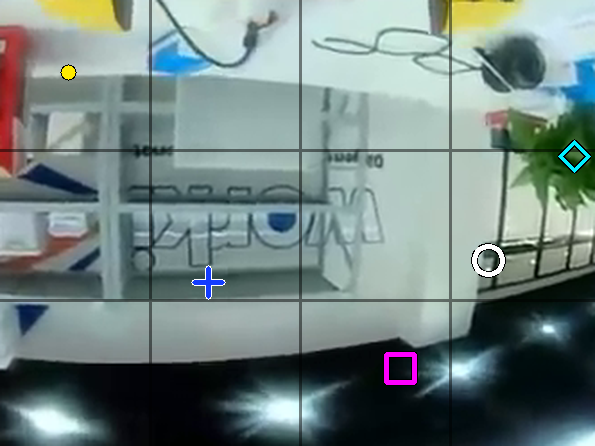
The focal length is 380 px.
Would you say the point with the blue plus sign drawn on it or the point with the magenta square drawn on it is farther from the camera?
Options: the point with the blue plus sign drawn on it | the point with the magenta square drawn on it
the point with the magenta square drawn on it
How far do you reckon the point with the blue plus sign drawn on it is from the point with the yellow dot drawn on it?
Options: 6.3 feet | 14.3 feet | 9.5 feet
6.3 feet
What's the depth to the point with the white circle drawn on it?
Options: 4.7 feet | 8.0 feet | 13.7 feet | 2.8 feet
13.7 feet
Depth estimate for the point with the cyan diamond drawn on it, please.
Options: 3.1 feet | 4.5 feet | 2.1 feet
2.1 feet
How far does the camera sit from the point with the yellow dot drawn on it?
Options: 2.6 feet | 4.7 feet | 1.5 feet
2.6 feet
